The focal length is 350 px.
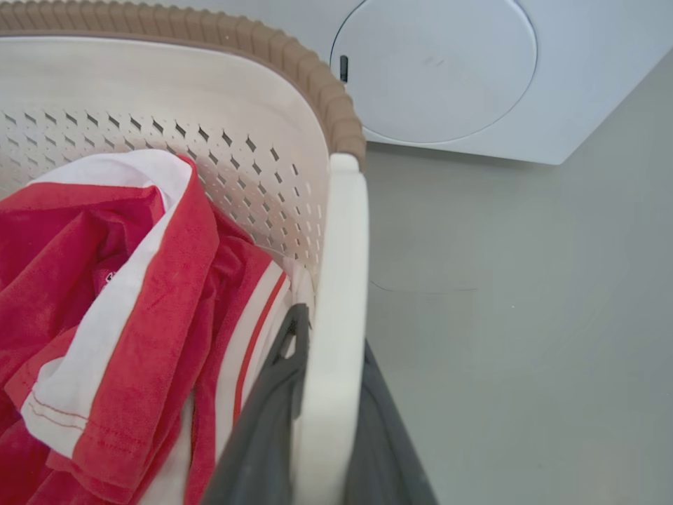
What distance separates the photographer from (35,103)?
0.154 metres

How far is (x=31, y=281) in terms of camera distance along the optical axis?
14.2 centimetres

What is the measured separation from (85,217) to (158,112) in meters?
0.063

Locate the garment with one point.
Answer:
[97,295]

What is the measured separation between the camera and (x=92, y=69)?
140 millimetres

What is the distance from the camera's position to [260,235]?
20.3 cm

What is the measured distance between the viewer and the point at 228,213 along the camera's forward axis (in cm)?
20.0

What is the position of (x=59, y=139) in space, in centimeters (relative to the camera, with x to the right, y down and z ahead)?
(-14.2, -5.9, 16.9)

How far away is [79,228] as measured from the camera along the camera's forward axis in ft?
0.520

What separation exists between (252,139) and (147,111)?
5.0 cm

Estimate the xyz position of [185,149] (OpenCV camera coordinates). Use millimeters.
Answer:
(-75, -51, 169)

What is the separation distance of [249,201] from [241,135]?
42 mm

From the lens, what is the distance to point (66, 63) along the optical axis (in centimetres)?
13.9

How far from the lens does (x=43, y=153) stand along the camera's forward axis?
0.575 feet

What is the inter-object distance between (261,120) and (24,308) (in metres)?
0.135
